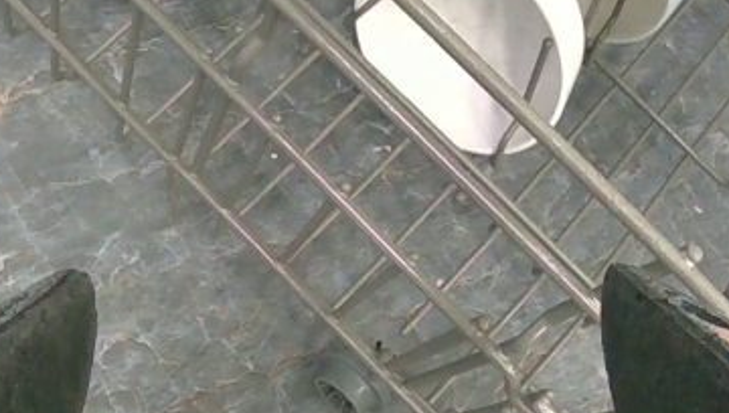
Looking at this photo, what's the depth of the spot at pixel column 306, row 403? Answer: 403 mm
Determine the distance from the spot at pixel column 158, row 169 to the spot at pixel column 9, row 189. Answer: 68 mm
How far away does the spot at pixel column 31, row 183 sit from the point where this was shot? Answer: 397 mm
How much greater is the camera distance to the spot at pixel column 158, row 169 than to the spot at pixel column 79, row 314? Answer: 276 mm
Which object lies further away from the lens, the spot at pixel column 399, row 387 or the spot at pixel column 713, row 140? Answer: the spot at pixel column 713, row 140
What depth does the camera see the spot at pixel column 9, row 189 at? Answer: 394 mm
